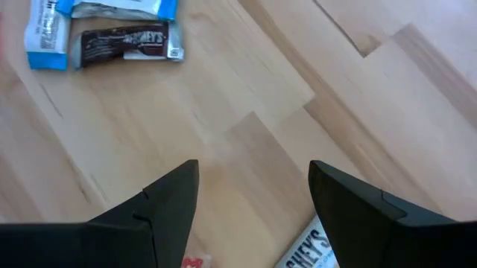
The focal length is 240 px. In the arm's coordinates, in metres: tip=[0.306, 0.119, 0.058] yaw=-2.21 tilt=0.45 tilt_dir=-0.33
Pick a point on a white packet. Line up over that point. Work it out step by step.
White packet: pixel (305, 249)
Going straight down, the gripper lands at: (266, 164)
Error right in the picture ≈ 0.026 m
Error up in the picture ≈ -0.055 m
Picture right, in the arm's axes = (cos(yaw), sin(yaw)) = (cos(-2.21), sin(-2.21)) = (-0.597, -0.803)
Picture up, in the arm's axes = (-sin(yaw), cos(yaw)) = (0.803, -0.597)
Move = error right × picture right + error up × picture up = 0.026 × (-0.597, -0.803) + (-0.055) × (0.803, -0.597) = (-0.060, 0.012) m
Goal = tip + move = (0.306, 0.119) + (-0.060, 0.012) = (0.246, 0.131) m
Distance to move = √((-0.060)² + 0.012²) = 0.061 m
Lined up to begin with (within 0.02 m)? 0.061 ≥ 0.02, so no
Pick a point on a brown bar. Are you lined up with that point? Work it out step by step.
Brown bar: pixel (131, 45)
Going straight down, the gripper lands at: (266, 164)
Error right in the picture ≈ -0.099 m
Error up in the picture ≈ 0.087 m
Picture right, in the arm's axes = (cos(yaw), sin(yaw)) = (cos(-2.21), sin(-2.21)) = (-0.597, -0.803)
Picture up, in the arm's axes = (-sin(yaw), cos(yaw)) = (0.803, -0.597)
Move = error right × picture right + error up × picture up = -0.099 × (-0.597, -0.803) + 0.087 × (0.803, -0.597) = (0.129, 0.028) m
Goal = tip + move = (0.306, 0.119) + (0.129, 0.028) = (0.435, 0.147) m
Distance to move = √(0.129² + 0.028²) = 0.132 m
Lined up (within 0.02 m)? 0.132 ≥ 0.02, so no
